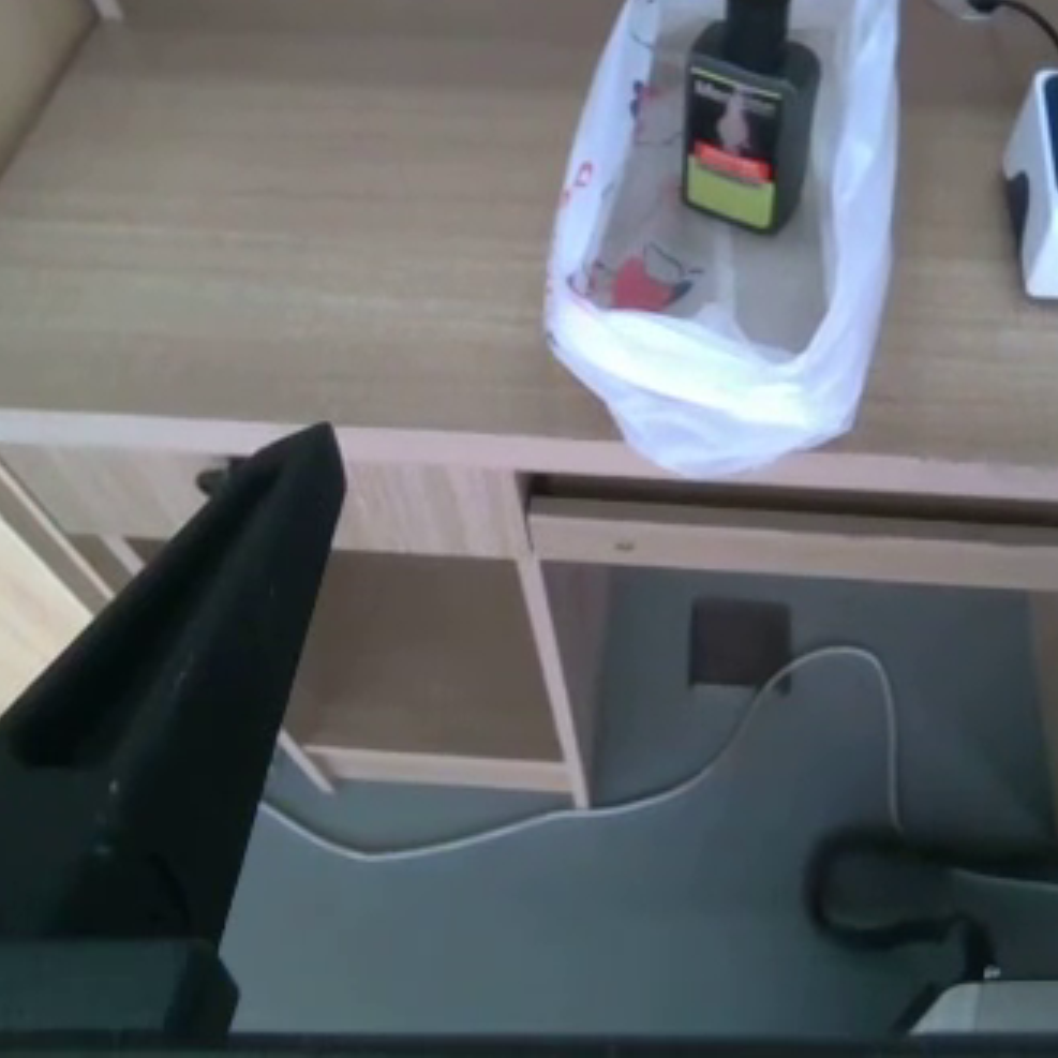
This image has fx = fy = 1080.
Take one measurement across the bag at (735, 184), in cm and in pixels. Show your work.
Physical span ≈ 15.2 cm
Endpoints: (566, 174), (890, 195)
Span in the image = sqrt((890 - 566)^2 + (195 - 174)^2) = 325 px
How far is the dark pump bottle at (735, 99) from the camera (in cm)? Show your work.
Physical span ≈ 6.1 cm
Endpoints: (690, 97), (812, 105)
Span in the image = sqrt((812 - 690)^2 + (105 - 97)^2) = 122 px
Distance = focal length * physical span / span in the image = 1080 * 6.1 / 122 = 54.0 cm
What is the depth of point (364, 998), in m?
1.029
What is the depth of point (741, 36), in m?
0.510
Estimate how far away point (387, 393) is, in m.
0.530
